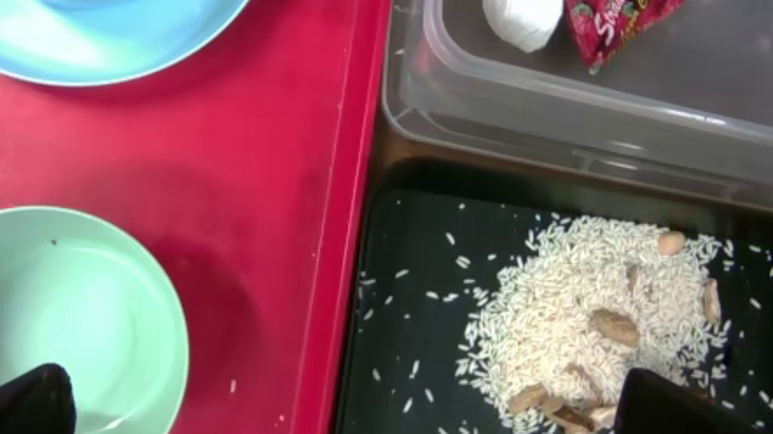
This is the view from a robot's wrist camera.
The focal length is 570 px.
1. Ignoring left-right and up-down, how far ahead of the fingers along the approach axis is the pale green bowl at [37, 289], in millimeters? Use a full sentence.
Looking down the gripper's axis, the fingertips are behind the pale green bowl by 144 millimeters.
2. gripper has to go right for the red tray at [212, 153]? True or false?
False
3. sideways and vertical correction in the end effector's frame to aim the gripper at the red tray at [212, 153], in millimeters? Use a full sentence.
The alignment correction needed for the red tray at [212, 153] in the gripper frame is 66 millimeters left and 31 millimeters down.
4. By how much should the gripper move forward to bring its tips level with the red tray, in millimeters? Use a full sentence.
Only counting the approach direction, the red tray is forward of the fingertip plane by 190 millimeters.
